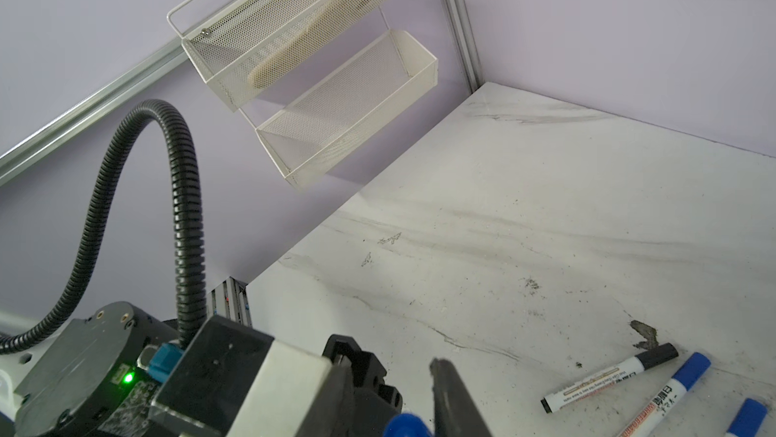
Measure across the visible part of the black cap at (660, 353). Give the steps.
True span ≈ 3.5 cm
Edge pixels: (640, 362), (675, 348)
Span in the image = √((675 − 640)² + (362 − 348)²) = 38 px
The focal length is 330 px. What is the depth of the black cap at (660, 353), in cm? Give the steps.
Depth = focal length × true span / span in the image = 330 × 3.5 / 38 = 30.4 cm
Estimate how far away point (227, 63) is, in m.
0.55
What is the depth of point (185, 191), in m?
0.12
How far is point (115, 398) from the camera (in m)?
0.14
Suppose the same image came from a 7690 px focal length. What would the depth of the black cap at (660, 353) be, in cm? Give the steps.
Depth = focal length × true span / span in the image = 7690 × 3.5 / 38 = 708.3 cm
